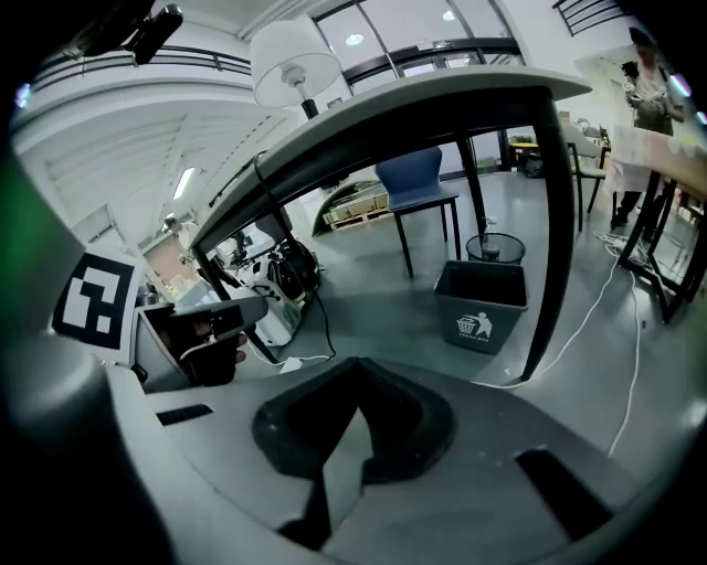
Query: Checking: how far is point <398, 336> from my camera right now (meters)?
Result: 0.733 meters
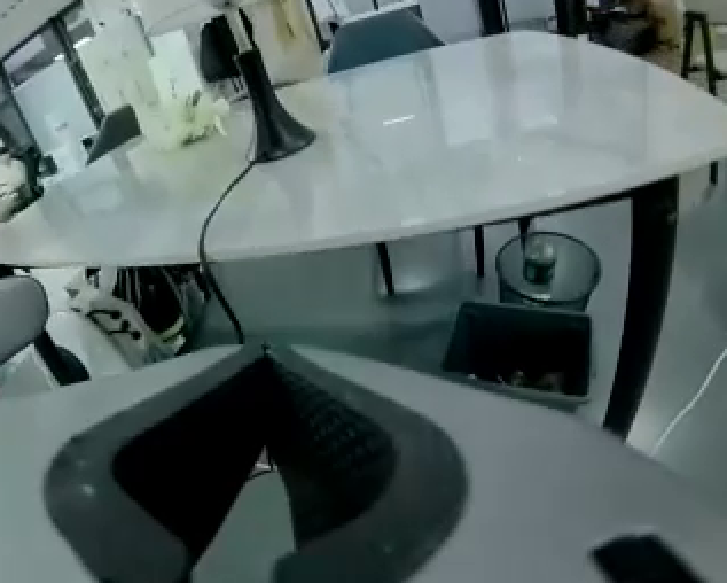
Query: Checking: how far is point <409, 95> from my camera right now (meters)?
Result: 0.464 meters
